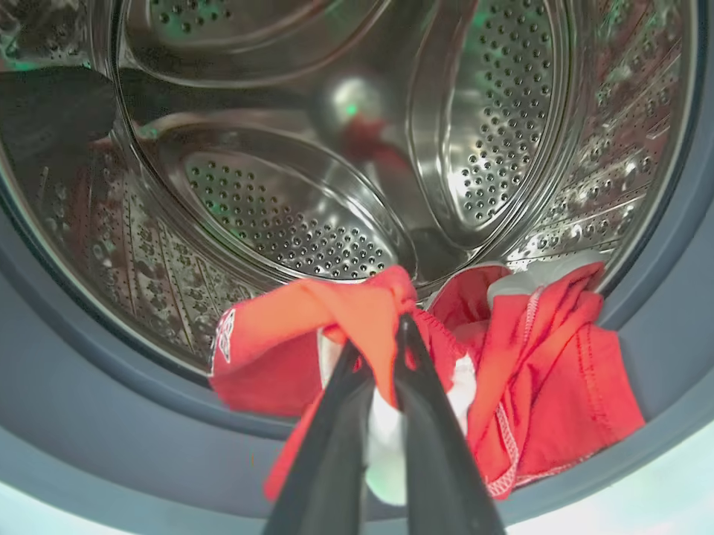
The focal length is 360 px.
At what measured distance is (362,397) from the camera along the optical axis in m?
0.078

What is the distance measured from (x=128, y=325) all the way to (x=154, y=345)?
17 millimetres

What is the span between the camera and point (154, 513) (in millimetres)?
156

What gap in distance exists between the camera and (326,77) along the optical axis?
403 mm

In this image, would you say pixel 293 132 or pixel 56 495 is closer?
pixel 56 495

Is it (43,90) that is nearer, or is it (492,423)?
(492,423)

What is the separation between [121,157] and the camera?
1.314 feet

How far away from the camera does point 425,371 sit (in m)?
0.080

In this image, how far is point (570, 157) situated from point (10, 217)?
461mm

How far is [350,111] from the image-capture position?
420 mm

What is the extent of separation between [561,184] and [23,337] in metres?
0.459

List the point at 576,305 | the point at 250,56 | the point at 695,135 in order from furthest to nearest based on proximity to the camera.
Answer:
1. the point at 250,56
2. the point at 576,305
3. the point at 695,135

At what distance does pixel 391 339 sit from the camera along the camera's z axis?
9.0 cm

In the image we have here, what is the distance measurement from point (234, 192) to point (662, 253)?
447 mm

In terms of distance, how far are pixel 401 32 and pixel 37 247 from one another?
355mm

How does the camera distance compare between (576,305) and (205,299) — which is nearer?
(576,305)

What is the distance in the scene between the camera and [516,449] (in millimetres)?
154

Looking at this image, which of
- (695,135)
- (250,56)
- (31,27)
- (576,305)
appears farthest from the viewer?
(250,56)

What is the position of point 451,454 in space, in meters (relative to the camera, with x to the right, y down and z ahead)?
(0.016, 0.033, 0.060)

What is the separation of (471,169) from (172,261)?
358 mm

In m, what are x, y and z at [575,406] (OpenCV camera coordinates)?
(0.100, 0.064, 0.153)

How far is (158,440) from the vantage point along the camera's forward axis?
0.173 metres

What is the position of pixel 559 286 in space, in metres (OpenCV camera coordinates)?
(0.112, 0.010, 0.189)
